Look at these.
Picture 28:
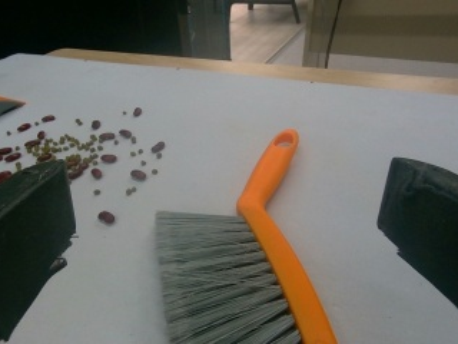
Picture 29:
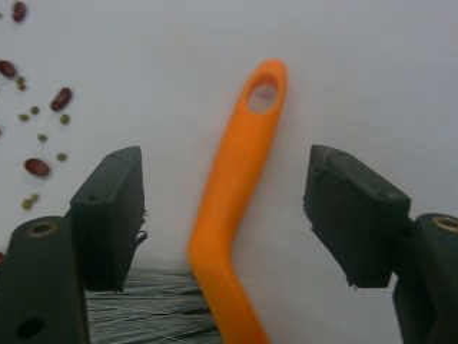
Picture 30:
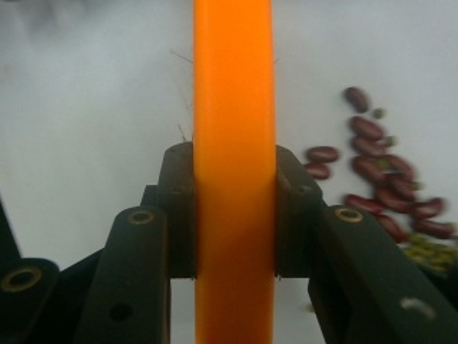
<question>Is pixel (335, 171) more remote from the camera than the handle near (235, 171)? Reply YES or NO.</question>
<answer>YES.</answer>
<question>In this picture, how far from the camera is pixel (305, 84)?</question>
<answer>Approximately 15.8 cm.</answer>
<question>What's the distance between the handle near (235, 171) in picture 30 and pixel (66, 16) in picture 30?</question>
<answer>Approximately 17.5 cm.</answer>
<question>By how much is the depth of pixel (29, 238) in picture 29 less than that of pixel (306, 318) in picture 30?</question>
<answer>8.6 cm.</answer>
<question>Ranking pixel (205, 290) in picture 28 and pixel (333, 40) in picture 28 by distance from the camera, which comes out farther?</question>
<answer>Pixel (333, 40) in picture 28.</answer>
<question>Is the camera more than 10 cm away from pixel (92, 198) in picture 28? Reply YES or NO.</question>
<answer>YES.</answer>
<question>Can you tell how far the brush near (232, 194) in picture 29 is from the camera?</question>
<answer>Approximately 14.8 cm.</answer>
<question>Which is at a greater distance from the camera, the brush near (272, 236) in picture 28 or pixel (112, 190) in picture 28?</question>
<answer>Pixel (112, 190) in picture 28.</answer>
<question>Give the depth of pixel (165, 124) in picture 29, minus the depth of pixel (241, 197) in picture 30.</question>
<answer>10.7 cm.</answer>
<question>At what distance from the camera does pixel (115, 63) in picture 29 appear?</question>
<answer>Approximately 19.4 cm.</answer>
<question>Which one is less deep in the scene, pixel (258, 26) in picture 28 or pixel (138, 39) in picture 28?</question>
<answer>Pixel (138, 39) in picture 28.</answer>
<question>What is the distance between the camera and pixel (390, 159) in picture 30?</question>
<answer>Approximately 15.0 cm.</answer>
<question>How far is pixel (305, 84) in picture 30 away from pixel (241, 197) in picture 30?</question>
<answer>Approximately 10.6 cm.</answer>
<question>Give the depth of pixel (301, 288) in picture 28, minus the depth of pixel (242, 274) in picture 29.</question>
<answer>2.5 cm.</answer>
